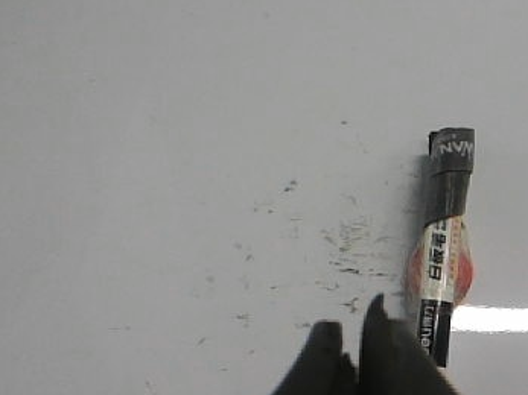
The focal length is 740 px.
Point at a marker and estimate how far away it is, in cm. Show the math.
Location: (440, 277)
Edges: (417, 247), (468, 247)
Size in pixels = 468 - 417 = 51 px
Physical size ≈ 2.3 cm
Distance = focal length * physical size / size in pixels = 740 * 2.3 / 51 = 33.4 cm
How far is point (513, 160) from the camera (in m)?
0.36
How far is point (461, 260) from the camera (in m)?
0.34
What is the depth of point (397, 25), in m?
0.38
